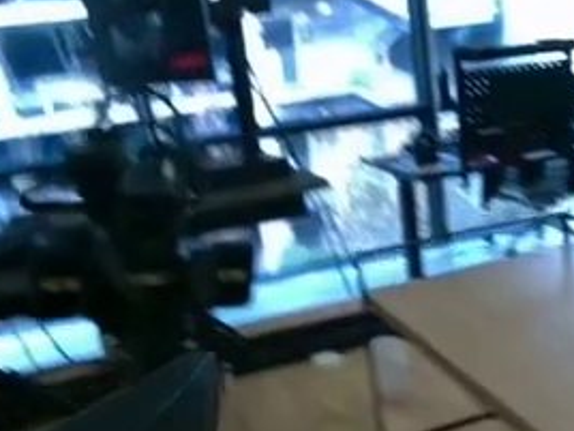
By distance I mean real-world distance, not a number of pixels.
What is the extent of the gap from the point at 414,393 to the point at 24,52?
327.0 cm

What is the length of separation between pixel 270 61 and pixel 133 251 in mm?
2910

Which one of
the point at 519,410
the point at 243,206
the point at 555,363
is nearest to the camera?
the point at 519,410

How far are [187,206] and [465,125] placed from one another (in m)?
2.243

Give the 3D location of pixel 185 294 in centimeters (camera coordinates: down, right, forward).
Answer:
(7.0, -8.6, 61.7)

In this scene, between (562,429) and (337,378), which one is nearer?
(562,429)

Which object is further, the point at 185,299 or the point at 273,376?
the point at 273,376

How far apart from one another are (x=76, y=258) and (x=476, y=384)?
34.4cm

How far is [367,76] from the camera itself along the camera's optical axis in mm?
3466

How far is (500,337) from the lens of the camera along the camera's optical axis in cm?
43.2

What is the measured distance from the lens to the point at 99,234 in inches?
25.10

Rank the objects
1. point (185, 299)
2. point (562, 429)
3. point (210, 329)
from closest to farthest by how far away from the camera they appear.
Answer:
1. point (562, 429)
2. point (185, 299)
3. point (210, 329)

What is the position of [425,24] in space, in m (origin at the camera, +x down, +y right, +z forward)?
(-0.952, 0.700, 3.476)

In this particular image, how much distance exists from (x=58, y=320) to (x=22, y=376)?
0.212m

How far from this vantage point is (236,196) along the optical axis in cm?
115.4

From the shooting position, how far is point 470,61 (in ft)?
9.091

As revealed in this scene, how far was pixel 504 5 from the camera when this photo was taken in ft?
11.919

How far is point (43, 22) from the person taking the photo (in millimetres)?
3496

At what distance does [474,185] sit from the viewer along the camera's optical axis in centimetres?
319.6

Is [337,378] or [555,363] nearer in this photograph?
[555,363]

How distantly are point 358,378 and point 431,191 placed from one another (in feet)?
9.569

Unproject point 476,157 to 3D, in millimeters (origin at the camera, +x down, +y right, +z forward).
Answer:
(-231, 762, 2722)

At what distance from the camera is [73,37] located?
3.513 m
